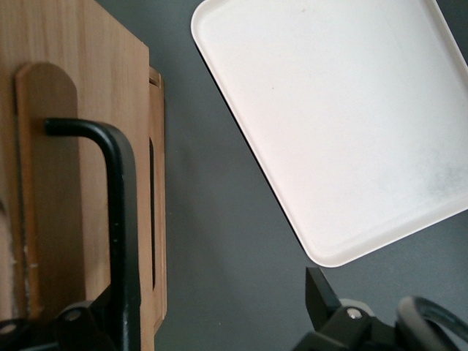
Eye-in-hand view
How far is the black bar handle @ [122, 310] laterally from where the fingertips are?
Options: left: 1.5 in | right: 1.5 in
-> left: 1.5 in
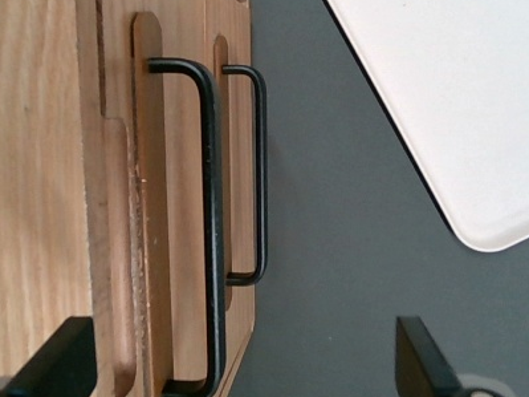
How far is the black handle @ [178, 392] laterally from where the fingertips are?
Options: left: 1.4 in | right: 1.4 in
-> left: 1.4 in
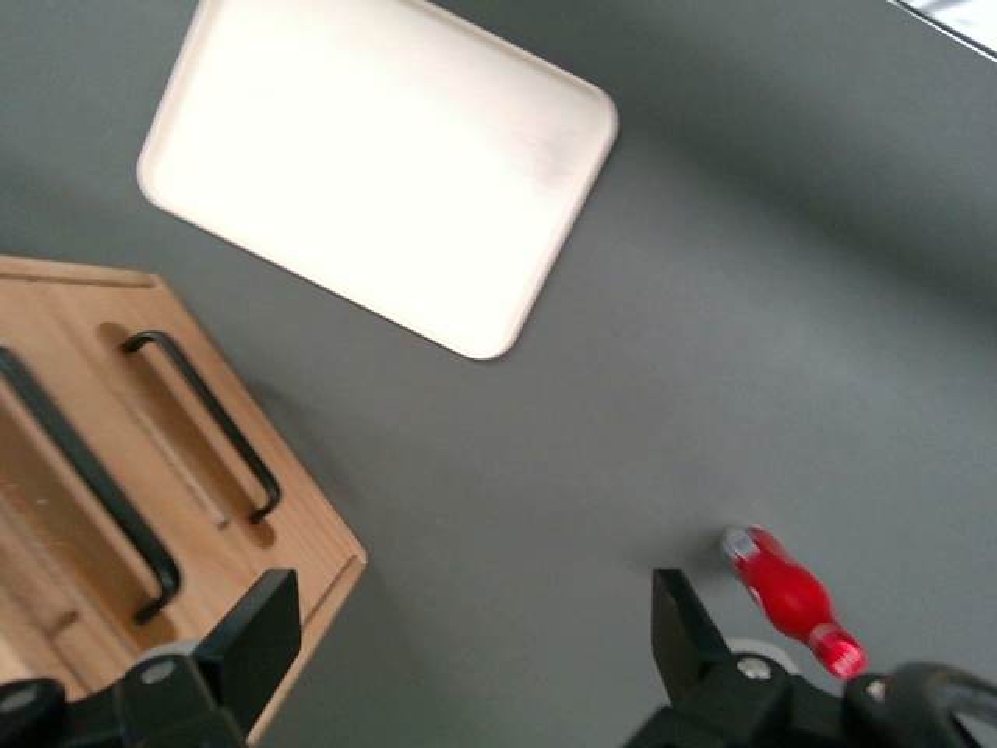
How far is the black handle @ [16, 373] laterally from where the fingertips are?
Options: left: 9.5 in | right: 9.5 in
-> left: 9.5 in
